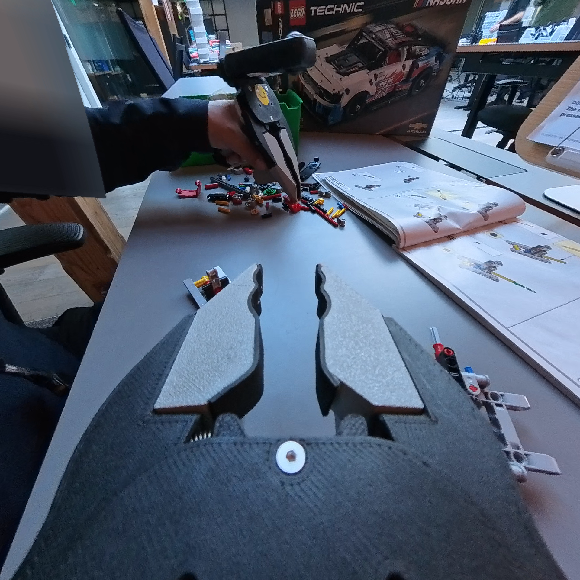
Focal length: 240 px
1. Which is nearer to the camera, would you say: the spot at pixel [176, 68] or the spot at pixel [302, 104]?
Looks like the spot at pixel [302, 104].
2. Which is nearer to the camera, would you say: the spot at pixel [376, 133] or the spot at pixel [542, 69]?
Looks like the spot at pixel [376, 133].
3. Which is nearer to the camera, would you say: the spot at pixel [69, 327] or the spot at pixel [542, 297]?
Looks like the spot at pixel [542, 297].
